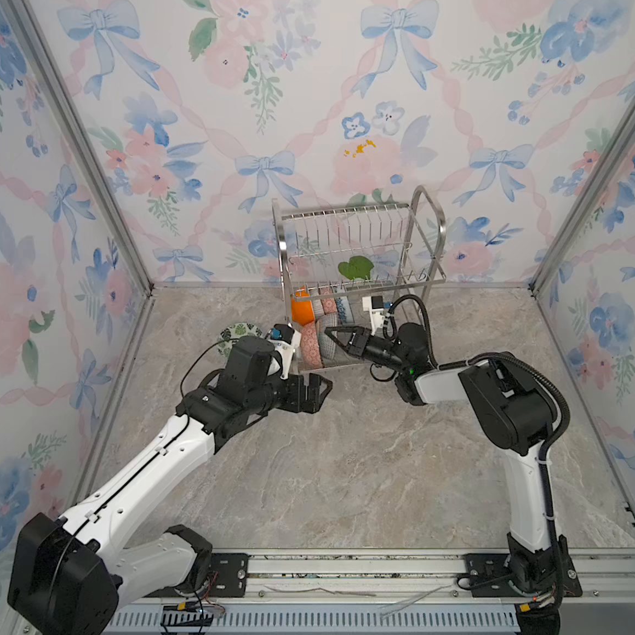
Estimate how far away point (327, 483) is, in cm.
86.6
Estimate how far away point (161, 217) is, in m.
1.089
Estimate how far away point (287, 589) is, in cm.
74.3
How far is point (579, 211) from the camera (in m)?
1.038
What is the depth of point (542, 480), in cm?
60.6
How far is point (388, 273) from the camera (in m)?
1.248
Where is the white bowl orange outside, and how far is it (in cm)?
(303, 314), 100.9 cm
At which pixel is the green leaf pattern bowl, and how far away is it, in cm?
(227, 335), 106.0 cm
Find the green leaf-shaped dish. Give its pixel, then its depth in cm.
(358, 267), 88.2 cm
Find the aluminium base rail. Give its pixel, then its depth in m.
(624, 578), 0.769 m
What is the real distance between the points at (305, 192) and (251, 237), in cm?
20.7
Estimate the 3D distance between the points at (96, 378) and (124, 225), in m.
0.407
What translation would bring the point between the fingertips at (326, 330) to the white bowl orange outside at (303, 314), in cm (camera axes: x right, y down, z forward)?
-5.4, -3.7, 8.2
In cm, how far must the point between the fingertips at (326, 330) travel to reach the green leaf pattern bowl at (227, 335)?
28.6
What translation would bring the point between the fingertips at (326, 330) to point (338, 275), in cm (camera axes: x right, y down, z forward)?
2.6, -11.7, -5.2
